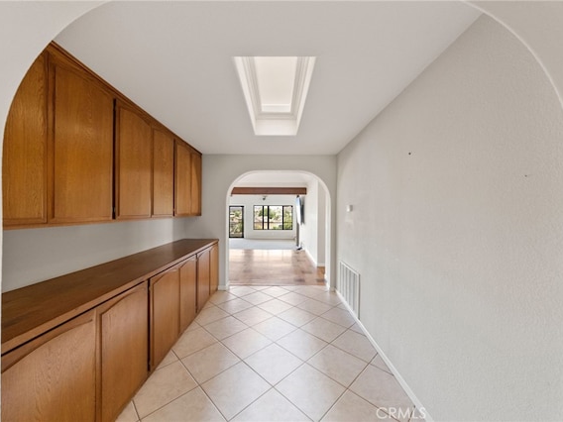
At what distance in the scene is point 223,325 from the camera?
2618 mm

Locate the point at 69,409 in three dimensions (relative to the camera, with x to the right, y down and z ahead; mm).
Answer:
(-1069, 999, 1074)

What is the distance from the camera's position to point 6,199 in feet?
3.27

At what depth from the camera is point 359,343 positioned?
2344 mm

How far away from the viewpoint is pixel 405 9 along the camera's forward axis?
3.44 feet

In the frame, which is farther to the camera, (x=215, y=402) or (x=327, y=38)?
(x=215, y=402)

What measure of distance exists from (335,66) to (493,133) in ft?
3.13

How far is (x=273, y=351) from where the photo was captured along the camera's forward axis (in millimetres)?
2175

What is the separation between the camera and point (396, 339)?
6.09 feet

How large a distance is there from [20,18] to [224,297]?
3424mm

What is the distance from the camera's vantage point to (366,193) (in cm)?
250

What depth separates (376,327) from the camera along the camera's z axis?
2.24 metres

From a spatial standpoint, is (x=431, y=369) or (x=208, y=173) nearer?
(x=431, y=369)

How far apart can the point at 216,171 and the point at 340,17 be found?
301 cm

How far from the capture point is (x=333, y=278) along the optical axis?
150 inches

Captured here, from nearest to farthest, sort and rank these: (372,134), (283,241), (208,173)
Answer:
(372,134) < (208,173) < (283,241)

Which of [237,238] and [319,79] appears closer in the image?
[319,79]

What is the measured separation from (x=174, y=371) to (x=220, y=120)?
2395mm

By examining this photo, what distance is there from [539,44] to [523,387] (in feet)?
4.19

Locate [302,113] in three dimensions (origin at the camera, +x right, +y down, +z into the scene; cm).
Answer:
(20, -96, 219)

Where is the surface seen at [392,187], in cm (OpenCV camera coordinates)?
(94, -20, 194)

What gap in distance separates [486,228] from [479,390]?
2.64ft

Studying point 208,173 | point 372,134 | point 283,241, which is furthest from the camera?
point 283,241
